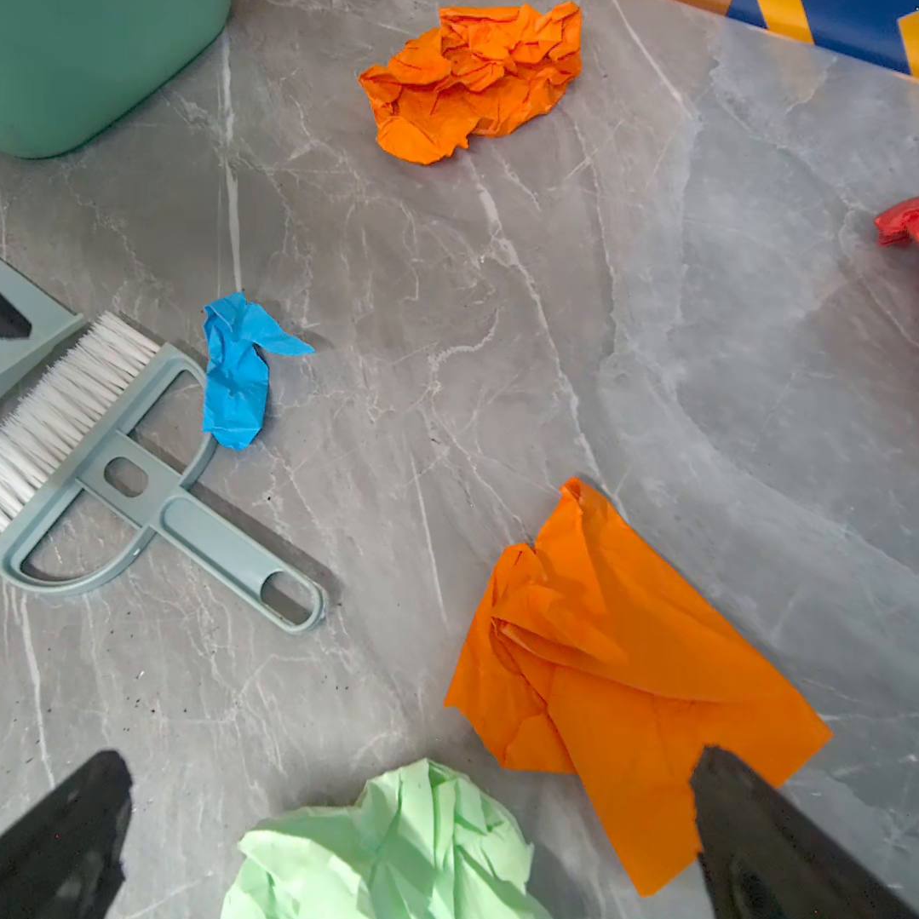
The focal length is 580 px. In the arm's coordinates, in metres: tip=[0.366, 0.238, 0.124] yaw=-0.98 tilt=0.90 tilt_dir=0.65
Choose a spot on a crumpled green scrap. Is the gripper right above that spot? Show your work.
Crumpled green scrap: pixel (409, 870)
Going straight down, the gripper lands at: (424, 758)
Offset right in the image ~ -0.005 m
Offset up in the image ~ -0.028 m
Image right, in the arm's axes = (cos(yaw), sin(yaw)) = (cos(-0.98), sin(-0.98)) = (0.557, -0.830)
Image up, in the arm's axes = (-sin(yaw), cos(yaw)) = (0.830, 0.557)
Move = offset right * image right + offset up * image up = -0.005 * (0.557, -0.830) + (-0.028) * (0.830, 0.557) = (-0.026, -0.011) m
New position = tip + move = (0.366, 0.238) + (-0.026, -0.011) = (0.340, 0.227) m
Length of the move = sqrt((-0.026)**2 + (-0.011)**2) = 0.028 m
Lined up (within 0.02 m)? 0.028 >= 0.02, so no
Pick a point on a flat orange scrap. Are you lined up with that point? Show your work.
Flat orange scrap: pixel (611, 674)
Going straight down, the gripper lands at: (424, 758)
Offset right in the image ~ 0.060 m
Offset up in the image ~ 0.023 m
Image right, in the arm's axes = (cos(yaw), sin(yaw)) = (cos(-0.98), sin(-0.98)) = (0.557, -0.830)
Image up, in the arm's axes = (-sin(yaw), cos(yaw)) = (0.830, 0.557)
Move = offset right * image right + offset up * image up = 0.060 * (0.557, -0.830) + 0.023 * (0.830, 0.557) = (0.053, -0.037) m
New position = tip + move = (0.366, 0.238) + (0.053, -0.037) = (0.419, 0.201) m
Length of the move = sqrt(0.053**2 + (-0.037)**2) = 0.065 m
Lined up (within 0.02 m)? 0.065 >= 0.02, so no
